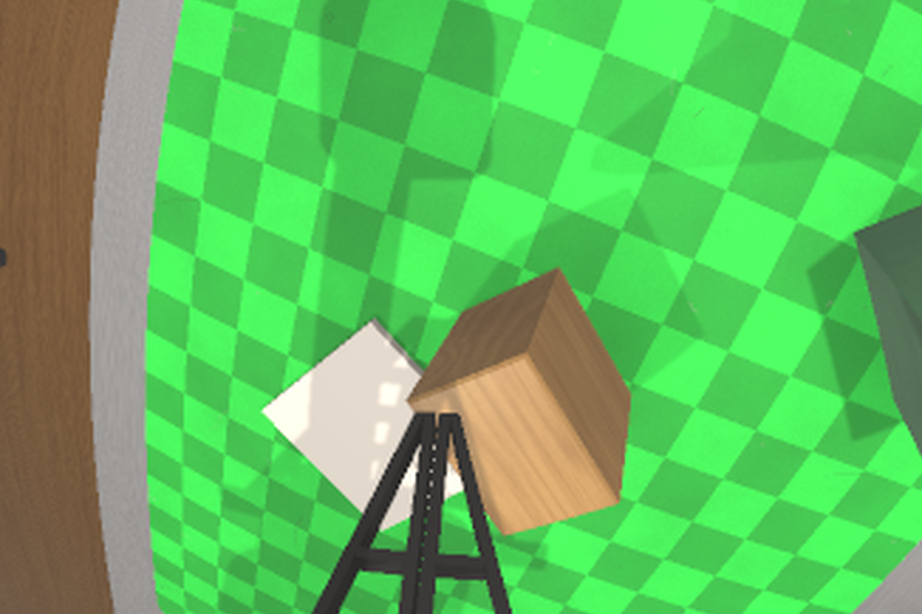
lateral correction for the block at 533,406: Right 1.7 centimeters.
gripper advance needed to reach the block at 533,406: 1.3 centimeters.
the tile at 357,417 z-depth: 19.9 centimeters.
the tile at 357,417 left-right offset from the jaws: Left 3.5 centimeters.
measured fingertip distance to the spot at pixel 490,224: 6.7 centimeters.
